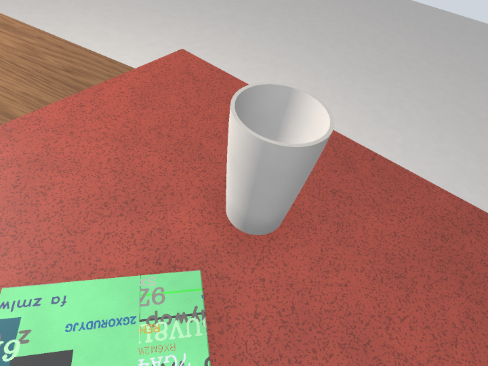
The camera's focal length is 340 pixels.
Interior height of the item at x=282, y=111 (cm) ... 12.9cm
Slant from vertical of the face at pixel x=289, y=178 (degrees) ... 4°
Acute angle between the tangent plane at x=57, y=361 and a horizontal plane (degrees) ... 0°
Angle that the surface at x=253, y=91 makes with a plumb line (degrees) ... 3°
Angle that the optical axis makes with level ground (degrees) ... 47°
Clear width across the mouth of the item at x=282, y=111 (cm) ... 7.8cm
